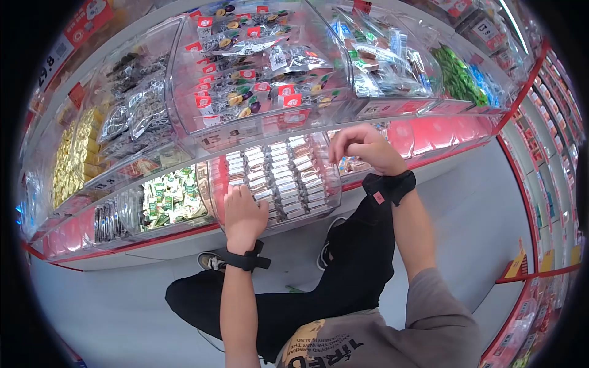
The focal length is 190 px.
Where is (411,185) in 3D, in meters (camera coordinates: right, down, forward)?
(0.181, -0.004, 0.280)

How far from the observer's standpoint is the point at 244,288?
0.277 meters

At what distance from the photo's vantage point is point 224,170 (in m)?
0.462

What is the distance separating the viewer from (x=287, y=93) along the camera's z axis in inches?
9.39

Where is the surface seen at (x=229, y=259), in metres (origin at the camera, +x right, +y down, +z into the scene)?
(-0.127, 0.123, 0.290)

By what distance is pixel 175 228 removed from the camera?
361mm

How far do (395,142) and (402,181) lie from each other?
0.999 feet

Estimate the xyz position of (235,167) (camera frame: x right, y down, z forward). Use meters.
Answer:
(-0.179, -0.052, 0.468)

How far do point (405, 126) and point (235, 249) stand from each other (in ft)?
1.954

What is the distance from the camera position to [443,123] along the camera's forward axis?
643mm

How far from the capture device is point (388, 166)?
276 mm

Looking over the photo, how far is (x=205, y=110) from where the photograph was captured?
0.780 ft

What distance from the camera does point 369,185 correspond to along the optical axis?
0.988 feet

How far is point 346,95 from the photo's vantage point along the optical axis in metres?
0.261

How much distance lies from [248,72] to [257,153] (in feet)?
0.752

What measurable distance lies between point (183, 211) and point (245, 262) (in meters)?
0.244

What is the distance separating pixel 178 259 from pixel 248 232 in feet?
2.352
